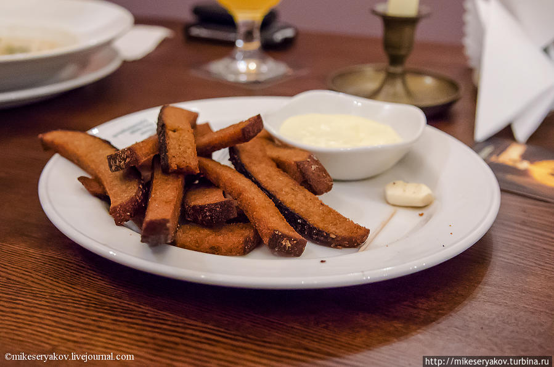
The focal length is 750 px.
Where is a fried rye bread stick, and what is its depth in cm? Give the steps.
Location: (201, 143)
Edge pixels: (108, 161), (262, 127)
Size in the image = sqrt((262 - 108)^2 + (161 - 127)^2) = 158 px
True size: about 8.3 cm
Depth = focal length * true size / size in the image = 750 * 8.3 / 158 = 39.4 cm
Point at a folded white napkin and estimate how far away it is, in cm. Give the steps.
Location: (140, 41)
Edge pixels: (118, 50), (171, 29)
Size in the image = sqrt((171 - 118)^2 + (50 - 29)^2) = 57 px
True size: about 5.5 cm
Depth = focal length * true size / size in the image = 750 * 5.5 / 57 = 72.4 cm
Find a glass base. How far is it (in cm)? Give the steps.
Location: (247, 70)
Edge pixels: (203, 68), (291, 70)
Size in the image = sqrt((291 - 203)^2 + (70 - 68)^2) = 88 px
True size: about 7.7 cm
Depth = focal length * true size / size in the image = 750 * 7.7 / 88 = 65.6 cm
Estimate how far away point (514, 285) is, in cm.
36.0
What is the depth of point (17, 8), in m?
0.686
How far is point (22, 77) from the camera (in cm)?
51.6
